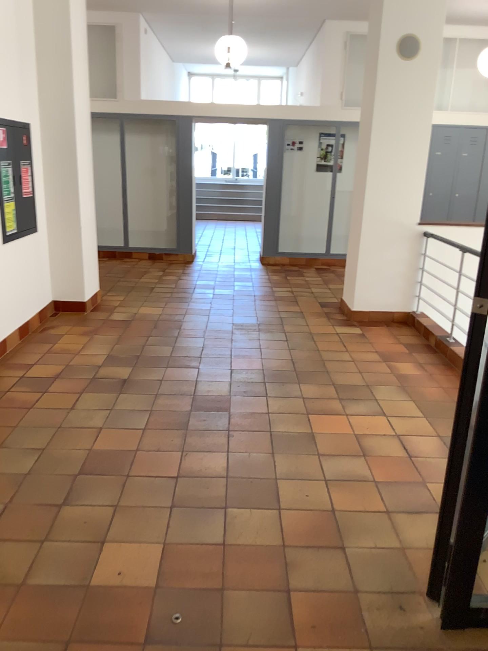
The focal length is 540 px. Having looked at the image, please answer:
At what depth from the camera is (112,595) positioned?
2.00m

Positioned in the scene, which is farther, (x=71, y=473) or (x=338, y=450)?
(x=338, y=450)

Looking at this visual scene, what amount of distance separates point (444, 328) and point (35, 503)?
3.65 metres

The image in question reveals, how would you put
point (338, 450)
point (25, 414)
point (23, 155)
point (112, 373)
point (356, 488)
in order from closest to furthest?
1. point (356, 488)
2. point (338, 450)
3. point (25, 414)
4. point (112, 373)
5. point (23, 155)

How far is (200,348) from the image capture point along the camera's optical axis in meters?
4.66

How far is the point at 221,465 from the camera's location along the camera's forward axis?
290 cm

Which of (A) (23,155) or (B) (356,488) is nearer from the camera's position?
(B) (356,488)

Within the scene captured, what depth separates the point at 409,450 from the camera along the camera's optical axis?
309 centimetres

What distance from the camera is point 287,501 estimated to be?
261 centimetres

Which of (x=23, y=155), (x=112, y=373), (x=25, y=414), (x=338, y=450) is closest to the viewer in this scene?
(x=338, y=450)

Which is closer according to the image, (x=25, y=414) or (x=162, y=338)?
(x=25, y=414)

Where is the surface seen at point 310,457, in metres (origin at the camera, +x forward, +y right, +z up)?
(2.99, 0.37, -0.77)

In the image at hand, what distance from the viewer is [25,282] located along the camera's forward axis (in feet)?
15.7

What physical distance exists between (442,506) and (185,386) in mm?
2276

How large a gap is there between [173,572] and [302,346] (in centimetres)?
289

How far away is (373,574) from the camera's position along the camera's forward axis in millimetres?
2145

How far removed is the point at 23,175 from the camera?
4566 millimetres

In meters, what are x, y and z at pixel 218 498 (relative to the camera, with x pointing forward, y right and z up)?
(2.61, -0.12, -0.87)

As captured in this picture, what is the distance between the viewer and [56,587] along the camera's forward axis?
2.03m

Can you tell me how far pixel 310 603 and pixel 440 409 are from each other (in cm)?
202

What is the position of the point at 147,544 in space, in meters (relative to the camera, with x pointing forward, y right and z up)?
(2.28, -0.40, -0.95)

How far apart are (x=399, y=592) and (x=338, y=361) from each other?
2500 millimetres

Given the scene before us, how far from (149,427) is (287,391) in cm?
106
